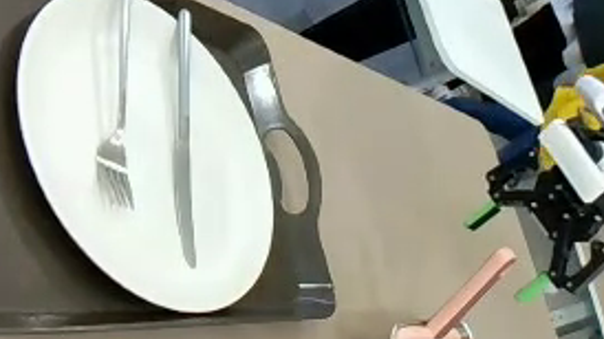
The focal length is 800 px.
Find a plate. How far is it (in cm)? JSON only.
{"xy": [67, 95], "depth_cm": 51.2}
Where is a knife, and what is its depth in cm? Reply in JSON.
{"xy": [184, 18], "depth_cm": 64.1}
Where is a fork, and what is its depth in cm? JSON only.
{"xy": [115, 183], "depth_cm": 52.6}
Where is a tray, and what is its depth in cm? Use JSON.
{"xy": [7, 274], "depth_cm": 43.3}
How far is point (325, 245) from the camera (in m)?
0.761
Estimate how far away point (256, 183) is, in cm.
65.9
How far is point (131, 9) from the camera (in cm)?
59.6
